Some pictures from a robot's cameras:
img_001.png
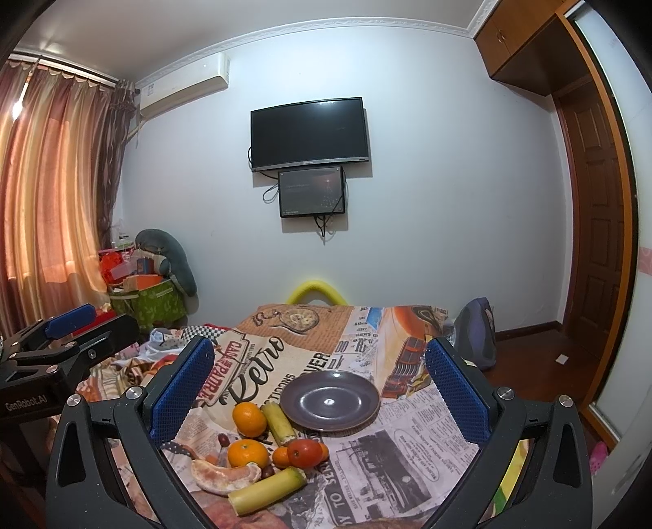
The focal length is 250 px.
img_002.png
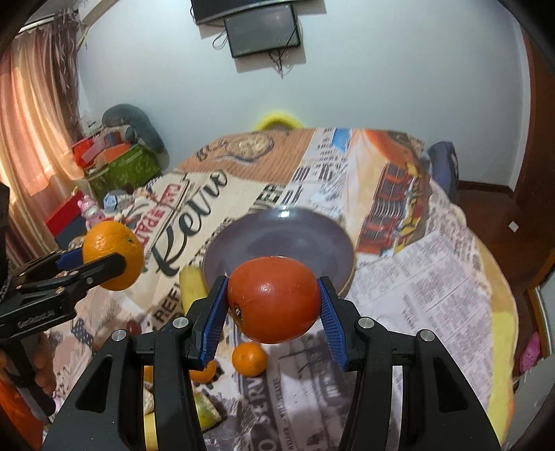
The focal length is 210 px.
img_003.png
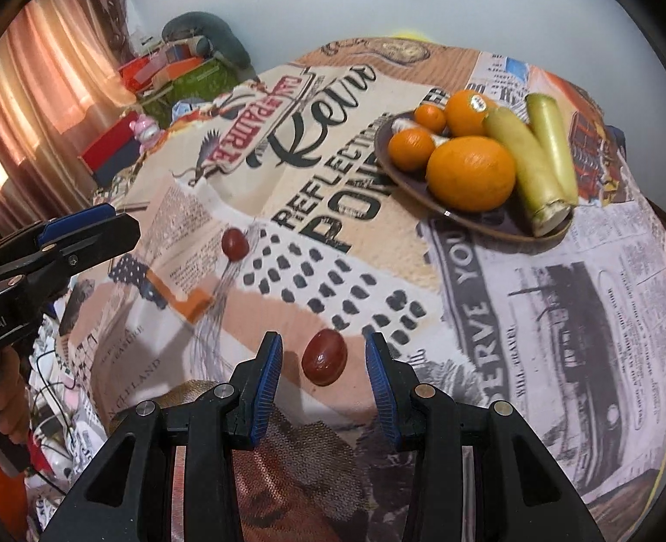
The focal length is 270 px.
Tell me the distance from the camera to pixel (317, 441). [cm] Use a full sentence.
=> In camera coordinates, pixel (317, 441) has a depth of 11 cm.
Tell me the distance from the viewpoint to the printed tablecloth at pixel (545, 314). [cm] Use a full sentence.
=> Looking through the camera, the printed tablecloth at pixel (545, 314) is about 13 cm away.
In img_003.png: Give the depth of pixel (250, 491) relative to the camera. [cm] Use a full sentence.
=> Pixel (250, 491) has a depth from the camera of 9 cm.
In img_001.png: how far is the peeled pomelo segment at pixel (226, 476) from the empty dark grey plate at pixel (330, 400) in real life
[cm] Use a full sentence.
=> The Euclidean distance from the empty dark grey plate at pixel (330, 400) to the peeled pomelo segment at pixel (226, 476) measures 27 cm.
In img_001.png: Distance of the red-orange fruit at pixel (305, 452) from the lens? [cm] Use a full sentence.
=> The estimated depth of the red-orange fruit at pixel (305, 452) from the camera is 28 cm.
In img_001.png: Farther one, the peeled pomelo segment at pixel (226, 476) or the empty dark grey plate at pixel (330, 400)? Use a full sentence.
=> In terms of distance to the camera, between the peeled pomelo segment at pixel (226, 476) and the empty dark grey plate at pixel (330, 400) the larger belongs to the empty dark grey plate.
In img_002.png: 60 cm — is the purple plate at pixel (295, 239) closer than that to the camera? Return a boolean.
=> true
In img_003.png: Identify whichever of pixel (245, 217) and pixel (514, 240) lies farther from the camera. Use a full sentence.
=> Between pixel (245, 217) and pixel (514, 240), the more distant from the lens is pixel (245, 217).
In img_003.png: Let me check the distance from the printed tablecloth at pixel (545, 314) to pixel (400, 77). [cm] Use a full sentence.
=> The Euclidean distance from the printed tablecloth at pixel (545, 314) to pixel (400, 77) measures 39 cm.
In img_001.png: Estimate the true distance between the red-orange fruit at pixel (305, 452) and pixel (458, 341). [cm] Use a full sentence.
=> The segment joining the red-orange fruit at pixel (305, 452) and pixel (458, 341) has a length of 141 cm.
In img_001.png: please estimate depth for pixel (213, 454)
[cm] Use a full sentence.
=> As far as I can tell, pixel (213, 454) is 30 cm from the camera.
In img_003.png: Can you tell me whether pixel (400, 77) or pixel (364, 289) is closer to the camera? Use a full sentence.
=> Pixel (400, 77) and pixel (364, 289) differ in depth, and the closer of them is pixel (364, 289).
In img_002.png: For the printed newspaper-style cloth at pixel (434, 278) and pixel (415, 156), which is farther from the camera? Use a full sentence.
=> Of the printed newspaper-style cloth at pixel (434, 278) and pixel (415, 156), the one farther from the camera is pixel (415, 156).
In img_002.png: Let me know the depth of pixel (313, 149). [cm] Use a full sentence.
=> The depth of pixel (313, 149) is 50 cm.
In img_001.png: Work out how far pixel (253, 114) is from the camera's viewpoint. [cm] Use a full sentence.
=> From the lens, pixel (253, 114) is about 138 cm away.
